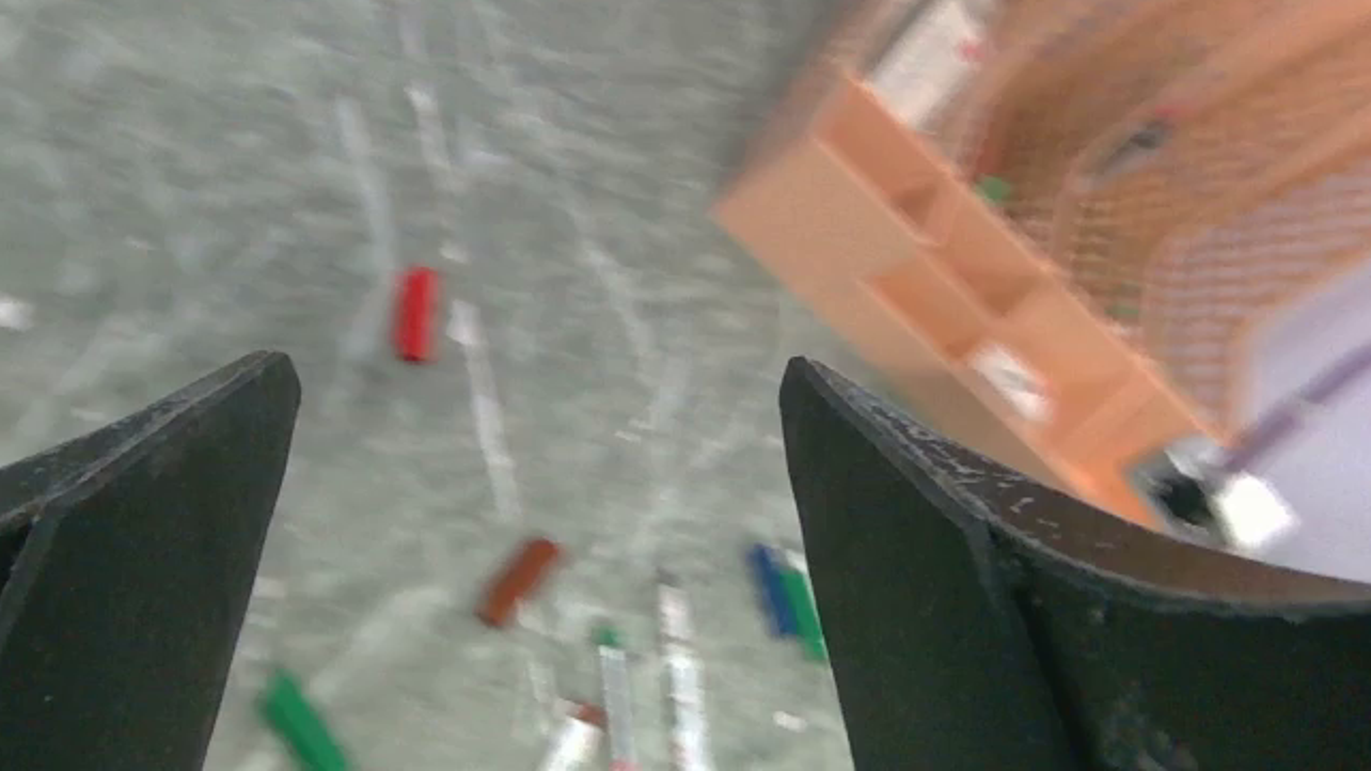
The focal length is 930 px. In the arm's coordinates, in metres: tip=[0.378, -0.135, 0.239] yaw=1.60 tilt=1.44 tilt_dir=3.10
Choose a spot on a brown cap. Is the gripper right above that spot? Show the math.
Brown cap: at (519, 581)
Going straight down, the gripper lands at: (241, 604)
Offset right in the picture ≈ 0.106 m
Offset up in the picture ≈ 0.018 m
Picture right, in the arm's axes = (cos(yaw), sin(yaw)) = (cos(1.60), sin(1.60)) = (-0.029, 1.000)
Picture up, in the arm's axes = (-sin(yaw), cos(yaw)) = (-1.000, -0.029)
Move = offset right * picture right + offset up * picture up = 0.106 * (-0.029, 1.000) + 0.018 * (-1.000, -0.029) = (-0.021, 0.105) m
Goal = tip + move = (0.378, -0.135) + (-0.021, 0.105) = (0.357, -0.030) m
Length of the move = sqrt((-0.021)^2 + 0.105^2) = 0.107 m
Lined up (within 0.02 m)? 0.107 >= 0.02, so no
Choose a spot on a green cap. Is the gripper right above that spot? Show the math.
Green cap: at (308, 722)
Going straight down, the gripper lands at: (241, 604)
Offset right in the picture ≈ 0.029 m
Offset up in the picture ≈ -0.037 m
Picture right, in the arm's axes = (cos(yaw), sin(yaw)) = (cos(1.60), sin(1.60)) = (-0.029, 1.000)
Picture up, in the arm's axes = (-sin(yaw), cos(yaw)) = (-1.000, -0.029)
Move = offset right * picture right + offset up * picture up = 0.029 * (-0.029, 1.000) + (-0.037) * (-1.000, -0.029) = (0.036, 0.030) m
Goal = tip + move = (0.378, -0.135) + (0.036, 0.030) = (0.414, -0.105) m
Length of the move = sqrt(0.036^2 + 0.030^2) = 0.047 m
Lined up (within 0.02 m)? 0.047 >= 0.02, so no
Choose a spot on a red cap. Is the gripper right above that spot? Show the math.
Red cap: at (413, 315)
Going straight down, the gripper lands at: (241, 604)
Offset right in the picture ≈ 0.048 m
Offset up in the picture ≈ 0.122 m
Picture right, in the arm's axes = (cos(yaw), sin(yaw)) = (cos(1.60), sin(1.60)) = (-0.029, 1.000)
Picture up, in the arm's axes = (-sin(yaw), cos(yaw)) = (-1.000, -0.029)
Move = offset right * picture right + offset up * picture up = 0.048 * (-0.029, 1.000) + 0.122 * (-1.000, -0.029) = (-0.123, 0.044) m
Goal = tip + move = (0.378, -0.135) + (-0.123, 0.044) = (0.255, -0.091) m
Length of the move = sqrt((-0.123)^2 + 0.044^2) = 0.131 m
Lined up (within 0.02 m)? 0.131 >= 0.02, so no
